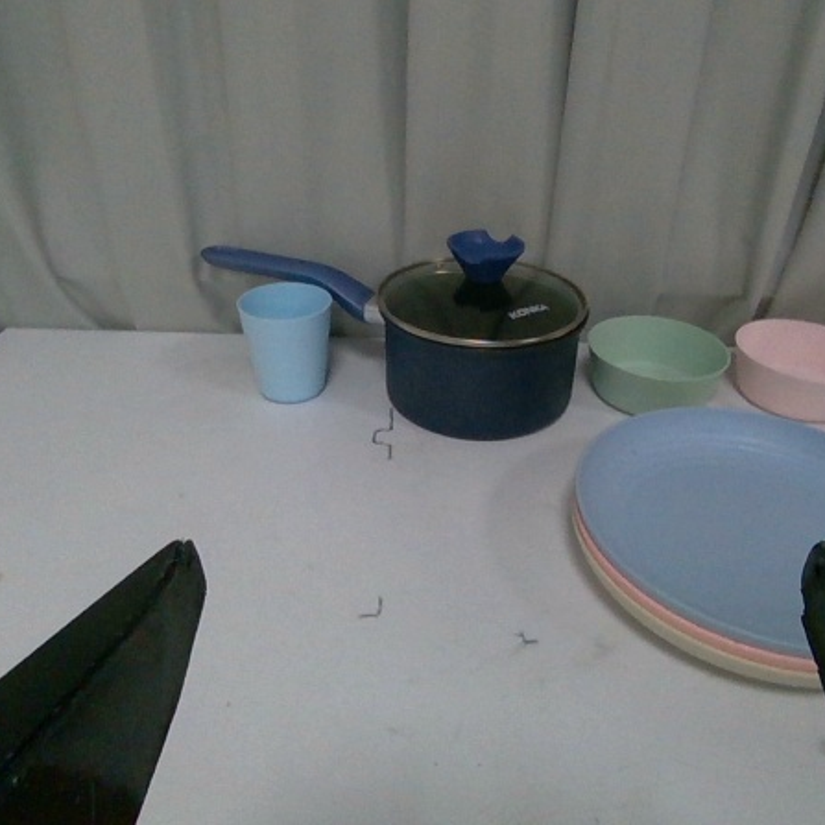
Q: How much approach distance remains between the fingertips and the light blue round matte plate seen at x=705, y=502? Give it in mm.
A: roughly 321mm
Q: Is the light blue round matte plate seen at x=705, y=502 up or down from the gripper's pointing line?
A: down
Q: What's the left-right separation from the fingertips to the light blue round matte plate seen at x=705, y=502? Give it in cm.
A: 18.7cm right
